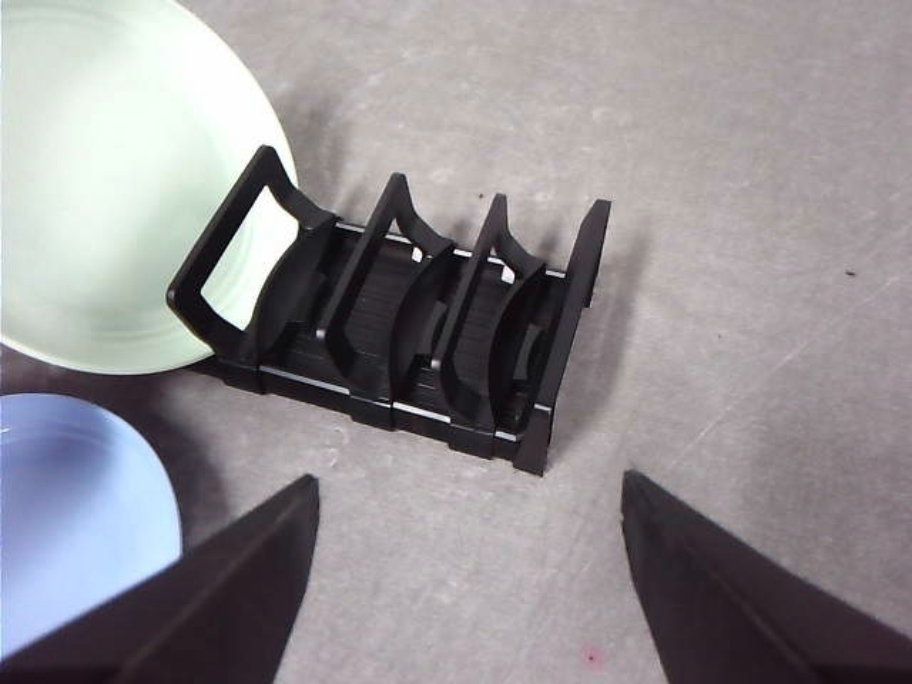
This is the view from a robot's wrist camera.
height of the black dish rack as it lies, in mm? approx. 81 millimeters
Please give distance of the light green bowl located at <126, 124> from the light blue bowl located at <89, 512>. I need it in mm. approx. 202 millimeters
